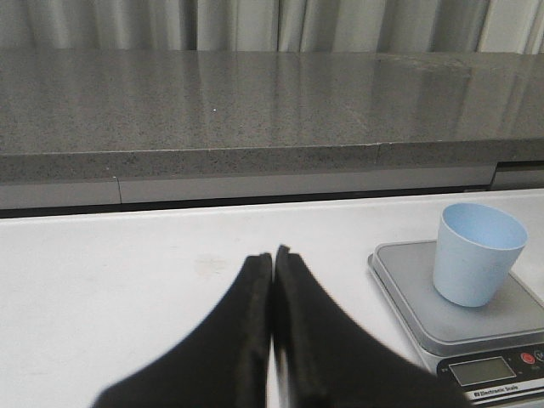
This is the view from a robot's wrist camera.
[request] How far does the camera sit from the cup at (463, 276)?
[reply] 15.6in.
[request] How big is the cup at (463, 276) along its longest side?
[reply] 3.9in.
